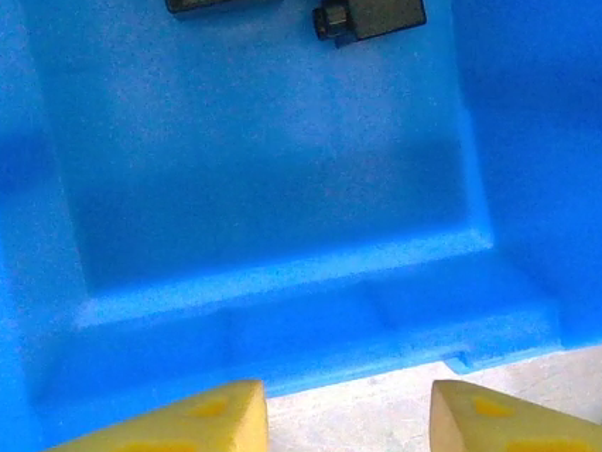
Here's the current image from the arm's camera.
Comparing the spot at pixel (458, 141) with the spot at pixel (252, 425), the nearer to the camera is the spot at pixel (252, 425).
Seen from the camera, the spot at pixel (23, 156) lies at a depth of 15 centimeters.
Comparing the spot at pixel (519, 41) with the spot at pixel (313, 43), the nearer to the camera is the spot at pixel (519, 41).
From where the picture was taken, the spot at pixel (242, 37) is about 16 centimeters away.
